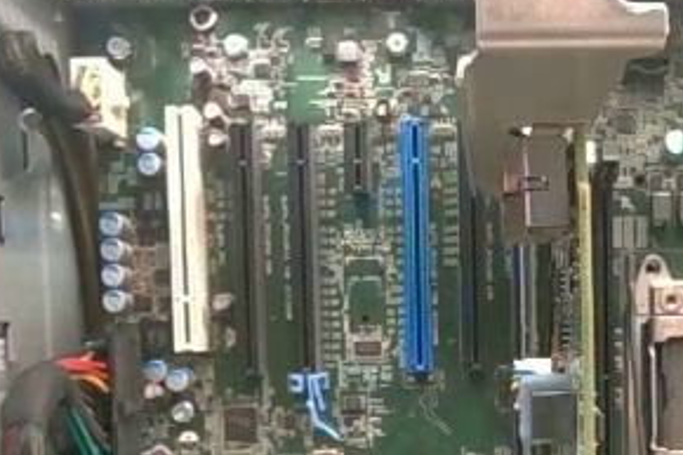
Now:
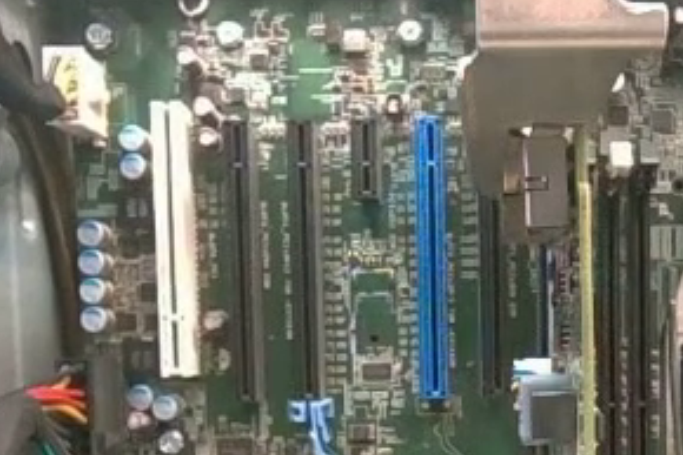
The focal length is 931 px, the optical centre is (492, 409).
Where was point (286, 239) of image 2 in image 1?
[285, 229]
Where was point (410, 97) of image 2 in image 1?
[398, 102]
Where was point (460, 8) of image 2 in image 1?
[442, 21]
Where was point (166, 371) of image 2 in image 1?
[178, 346]
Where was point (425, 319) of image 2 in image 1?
[410, 301]
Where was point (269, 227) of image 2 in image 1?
[271, 218]
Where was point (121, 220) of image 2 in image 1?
[138, 212]
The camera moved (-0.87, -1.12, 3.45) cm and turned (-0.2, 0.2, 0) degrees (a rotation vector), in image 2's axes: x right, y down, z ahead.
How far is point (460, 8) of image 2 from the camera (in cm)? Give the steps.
Same point in image 1: (442, 21)
Lens distortion: small
Without the rotation = (442, 21) rotated by (0.2, -0.2, 0) degrees = (439, 17)
Shift in x = 439 − 460 = -21 px
Pixels from centre = 439 − 492 = -53 px
Depth = (focal length × move right − pixels from centre × move ahead) / shift = (931 × (-0.87) − (-53) × 3.45) / (-21) = (-809.97 − (-182.85)) / (-21) = -627.12 / (-21) = 29.9 cm
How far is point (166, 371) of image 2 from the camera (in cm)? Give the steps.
Same point in image 1: (178, 346)
Lens distortion: small
Without the rotation = (178, 346) rotated by (0.2, -0.2, 0) degrees = (174, 343)
Shift in y = 343 − 371 = -28 px
Pixels from centre = 343 − 409 = -66 px
Depth = (focal length × move down − pixels from centre × move ahead) / shift = (931 × (-1.12) − (-66) × 3.45) / (-28) = (-1042.72 − (-227.7)) / (-28) = -815.02 / (-28) = 29.1 cm
